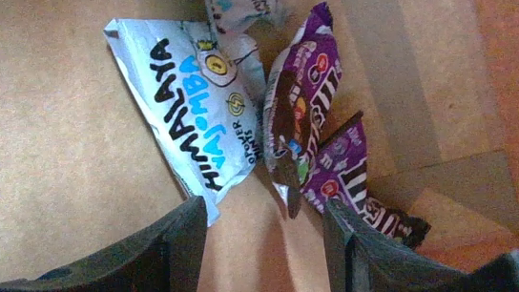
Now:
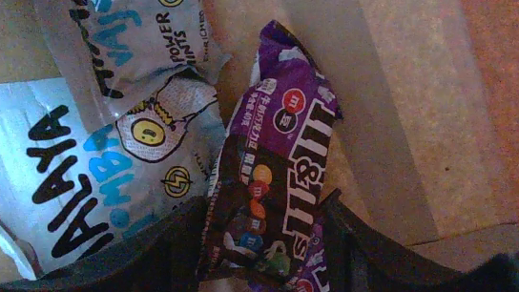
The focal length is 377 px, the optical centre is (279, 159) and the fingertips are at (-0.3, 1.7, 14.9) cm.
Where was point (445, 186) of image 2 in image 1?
[448, 120]
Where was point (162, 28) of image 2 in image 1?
out of view
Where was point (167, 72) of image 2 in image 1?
[252, 18]
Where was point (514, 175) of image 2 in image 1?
[503, 111]
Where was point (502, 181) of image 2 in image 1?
[494, 117]
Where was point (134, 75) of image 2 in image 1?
[232, 19]
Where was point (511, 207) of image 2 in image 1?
[500, 137]
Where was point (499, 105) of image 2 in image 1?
[493, 54]
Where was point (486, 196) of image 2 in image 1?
[480, 128]
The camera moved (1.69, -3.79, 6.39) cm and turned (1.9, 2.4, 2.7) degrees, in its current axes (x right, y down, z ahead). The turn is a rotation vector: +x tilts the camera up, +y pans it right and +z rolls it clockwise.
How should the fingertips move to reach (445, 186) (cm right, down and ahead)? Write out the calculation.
In image 1: (448, 120)
Lens distortion: small
Corrected for the turn = (448, 120) rotated by (-1.9, -2.4, -2.7) degrees = (427, 126)
Disparity in y = 126 - 186 = -60 px
Pixels from centre = 126 - 159 = -33 px
Depth = (focal length * move down - pixels from centre * move ahead) / disparity = (377 * (-3.79) - (-33) * 6.39) / (-60) = (-1428.83 - (-210.87)) / (-60) = -1217.96 / (-60) = 20.3 cm
Right of the camera = (x - centre x) * depth / focal length = (445 - 279) * 20.3 / 377 = 8.9 cm
Down from the camera = (y - centre y) * depth / focal length = (186 - 159) * 20.3 / 377 = 1.5 cm
Offset = (right, down, depth) - fingertips = (8.9, 1.5, 20.3) - (-0.3, 1.7, 14.9) = (9.2, -0.2, 5.4) cm
Between the fingers? no
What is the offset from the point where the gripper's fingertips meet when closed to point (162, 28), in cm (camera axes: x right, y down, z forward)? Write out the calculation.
In image 1: out of view, so can't triangulate
Estimated depth ≈ 14.3 cm
Right of the camera = (x - centre x) * depth / focal length = (162 - 279) * 14.3 / 377 = -4.4 cm
Down from the camera = (y - centre y) * depth / focal length = (28 - 159) * 14.3 / 377 = -5.0 cm
Offset = (right, down, depth) - fingertips = (-4.4, -5.0, 14.3) - (-0.3, 1.7, 14.9) = (-4.1, -6.7, -0.6) cm
Between the fingers? no
